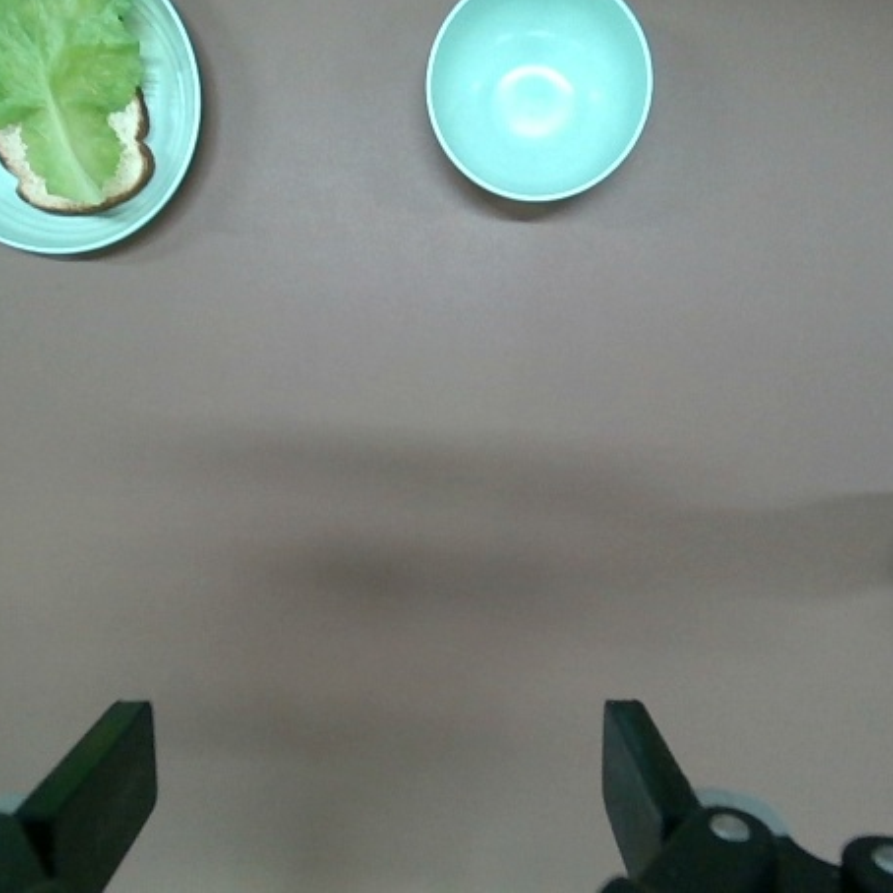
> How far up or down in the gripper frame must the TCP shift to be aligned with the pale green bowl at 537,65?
up: 27 cm
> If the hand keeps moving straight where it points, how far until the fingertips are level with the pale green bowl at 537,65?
roughly 35 cm
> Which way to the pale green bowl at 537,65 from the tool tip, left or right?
right
